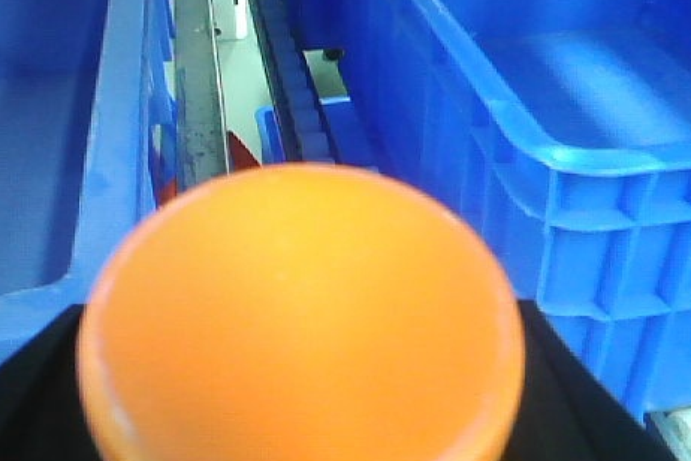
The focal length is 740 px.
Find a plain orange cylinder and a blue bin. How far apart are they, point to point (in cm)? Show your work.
Plain orange cylinder: pixel (301, 340), depth ≈ 7.7 cm
Blue bin: pixel (564, 63), depth ≈ 65.9 cm
Offset in the image plane ≈ 26.1 cm
Depth offset = 65.9 - 7.7 = 58.2 cm
Total distance = sqrt(offset in the image plane^2 + depth offset^2) = sqrt(26.1^2 + 58.2^2) = 63.8 cm
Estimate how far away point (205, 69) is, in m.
0.66
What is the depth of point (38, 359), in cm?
9.3
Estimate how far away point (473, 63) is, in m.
0.33
